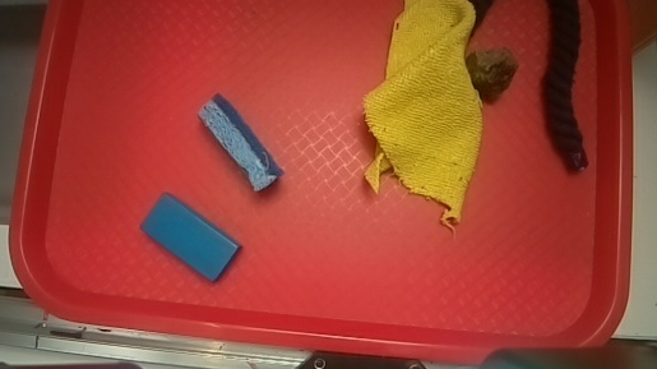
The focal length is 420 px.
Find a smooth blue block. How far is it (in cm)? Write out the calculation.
Location: (170, 224)
Edge pixels: (151, 209), (227, 264)
Span in the image = √((227 - 151)² + (264 - 209)²) = 94 px
True span ≈ 5.9 cm
Distance from the camera = focal length × true span / span in the image = 420 × 5.9 / 94 = 26.4 cm
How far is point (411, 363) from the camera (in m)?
0.252
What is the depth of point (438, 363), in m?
0.269
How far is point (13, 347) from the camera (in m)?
0.281
